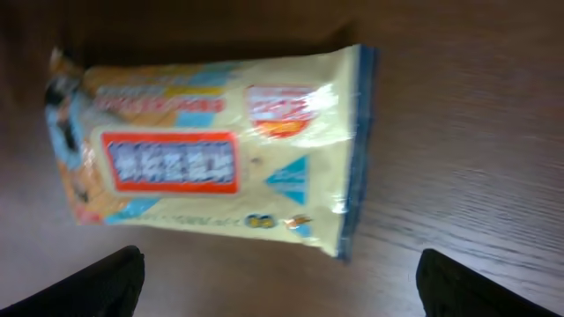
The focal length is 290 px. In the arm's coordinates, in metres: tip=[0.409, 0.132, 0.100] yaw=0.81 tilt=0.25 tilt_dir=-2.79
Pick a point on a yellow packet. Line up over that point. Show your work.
Yellow packet: at (221, 158)
Spot straight below the gripper: (311, 174)
Error right in the image ≈ -0.054 m
Error up in the image ≈ 0.006 m
Image right, in the arm's axes = (cos(yaw), sin(yaw)) = (cos(0.81), sin(0.81)) = (0.689, 0.724)
Image up, in the arm's axes = (-sin(yaw), cos(yaw)) = (-0.724, 0.689)
Move = error right * image right + error up * image up = -0.054 * (0.689, 0.724) + 0.006 * (-0.724, 0.689) = (-0.042, -0.035) m
Goal = tip + move = (0.409, 0.132) + (-0.042, -0.035) = (0.367, 0.097) m
Distance to move = sqrt((-0.042)^2 + (-0.035)^2) = 0.055 m
Lined up before the move (within 0.02 m)? 0.055 >= 0.02, so no
